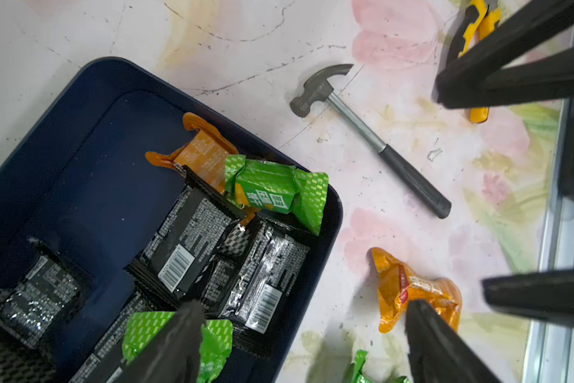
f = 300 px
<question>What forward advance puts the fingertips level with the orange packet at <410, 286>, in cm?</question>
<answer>10 centimetres.</answer>
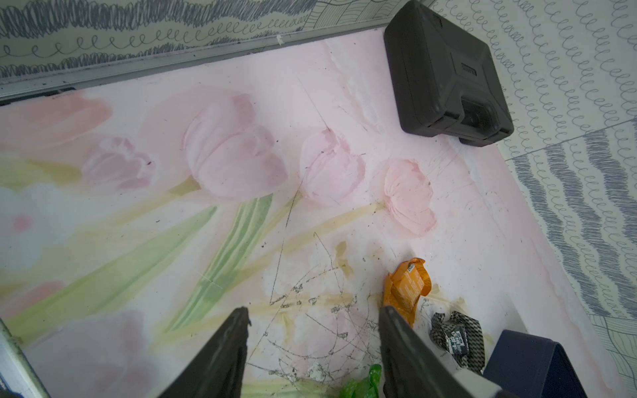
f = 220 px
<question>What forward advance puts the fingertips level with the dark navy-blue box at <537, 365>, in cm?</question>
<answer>10 centimetres.</answer>
